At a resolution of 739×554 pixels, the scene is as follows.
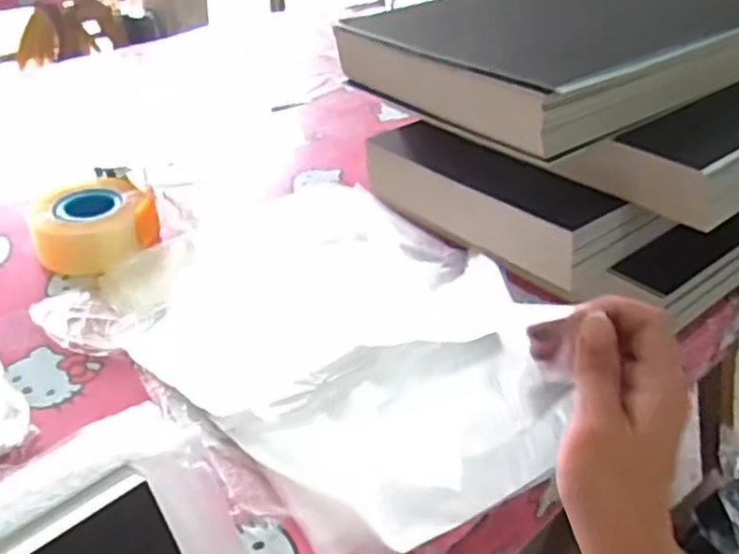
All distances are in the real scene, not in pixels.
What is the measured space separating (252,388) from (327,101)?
0.729m

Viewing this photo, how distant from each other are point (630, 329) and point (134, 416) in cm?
25.6

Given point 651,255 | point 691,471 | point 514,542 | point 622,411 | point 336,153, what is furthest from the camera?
point 691,471

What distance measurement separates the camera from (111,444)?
14.05 inches

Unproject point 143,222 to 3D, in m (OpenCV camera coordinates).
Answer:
(-0.241, -0.058, 0.747)

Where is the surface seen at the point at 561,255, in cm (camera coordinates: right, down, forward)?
(15.7, -1.8, 60.1)

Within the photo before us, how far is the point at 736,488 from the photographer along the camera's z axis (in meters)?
1.141

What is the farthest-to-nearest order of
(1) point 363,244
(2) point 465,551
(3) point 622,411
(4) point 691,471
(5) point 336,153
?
1. (4) point 691,471
2. (5) point 336,153
3. (1) point 363,244
4. (2) point 465,551
5. (3) point 622,411

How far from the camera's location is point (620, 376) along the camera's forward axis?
34.3cm

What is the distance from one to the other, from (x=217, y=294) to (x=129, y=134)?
1.788ft

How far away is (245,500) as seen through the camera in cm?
50.5

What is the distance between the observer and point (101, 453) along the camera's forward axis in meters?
0.350

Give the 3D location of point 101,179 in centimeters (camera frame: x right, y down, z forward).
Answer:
(-30.1, -11.0, 78.3)

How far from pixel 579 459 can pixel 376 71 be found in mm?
449

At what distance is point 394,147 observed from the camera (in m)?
0.736

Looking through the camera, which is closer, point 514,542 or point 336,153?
point 514,542

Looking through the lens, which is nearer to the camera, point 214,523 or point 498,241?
point 214,523

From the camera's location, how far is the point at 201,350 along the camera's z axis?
2.034 ft

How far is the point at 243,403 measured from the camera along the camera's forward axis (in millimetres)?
555

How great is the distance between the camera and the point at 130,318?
661 millimetres

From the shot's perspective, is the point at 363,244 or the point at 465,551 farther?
the point at 363,244

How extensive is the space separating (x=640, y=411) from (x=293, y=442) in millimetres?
280

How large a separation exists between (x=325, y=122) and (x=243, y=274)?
0.477 metres
